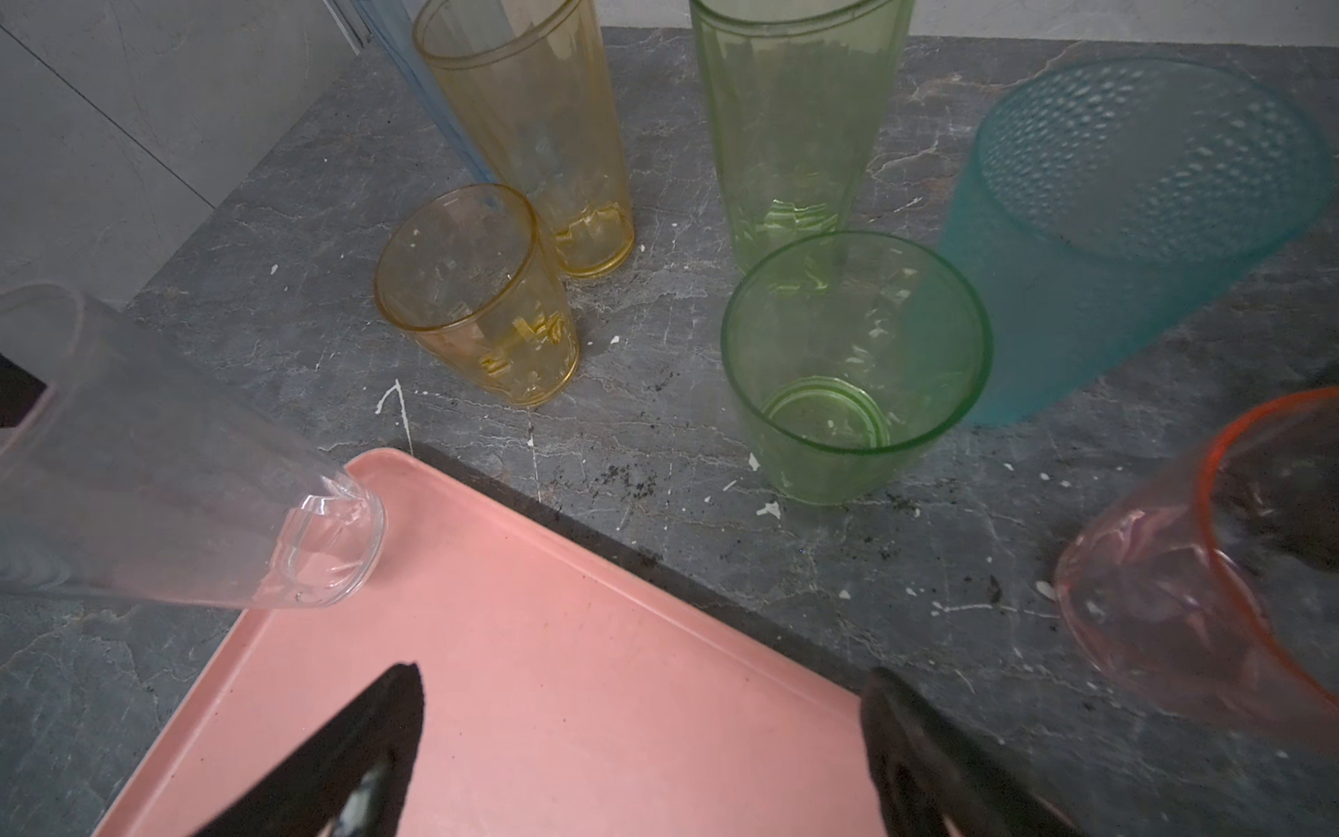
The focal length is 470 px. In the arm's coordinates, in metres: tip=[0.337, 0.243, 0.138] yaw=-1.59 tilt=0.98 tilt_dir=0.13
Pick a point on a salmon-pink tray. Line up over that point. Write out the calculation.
Salmon-pink tray: at (611, 719)
Where the gripper would land: (698, 685)
Offset right in the image ≈ -0.039 m
Offset up in the image ≈ -0.012 m
Image right, in the arm's axes = (cos(yaw), sin(yaw)) = (cos(-1.59), sin(-1.59)) = (-0.019, -1.000)
Image up, in the arm's axes = (-sin(yaw), cos(yaw)) = (1.000, -0.019)
Move = offset right × image right + offset up × image up = -0.039 × (-0.019, -1.000) + (-0.012) × (1.000, -0.019) = (-0.011, 0.039) m
Goal = tip + move = (0.337, 0.243) + (-0.011, 0.039) = (0.326, 0.282) m
Length of the move = √((-0.011)² + 0.039²) = 0.041 m
Lined up already (within 0.02 m)? 0.041 ≥ 0.02, so no
